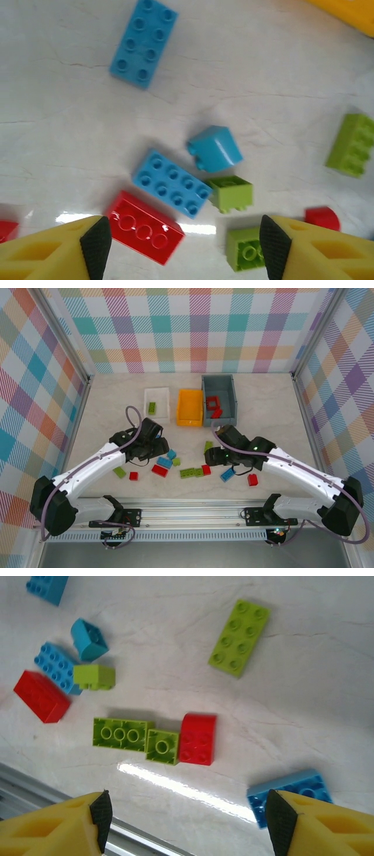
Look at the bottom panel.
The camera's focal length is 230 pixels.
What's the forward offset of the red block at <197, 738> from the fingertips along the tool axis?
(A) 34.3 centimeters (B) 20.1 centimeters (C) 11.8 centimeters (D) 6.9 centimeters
(C)
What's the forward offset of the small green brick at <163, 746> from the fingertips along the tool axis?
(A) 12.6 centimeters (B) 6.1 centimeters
(A)
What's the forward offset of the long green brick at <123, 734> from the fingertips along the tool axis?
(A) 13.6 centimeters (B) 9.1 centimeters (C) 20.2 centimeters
(A)
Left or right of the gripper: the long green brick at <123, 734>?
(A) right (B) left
(B)
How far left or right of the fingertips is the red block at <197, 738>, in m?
0.011 meters to the right
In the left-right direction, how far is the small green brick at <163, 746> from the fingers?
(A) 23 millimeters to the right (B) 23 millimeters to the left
(B)
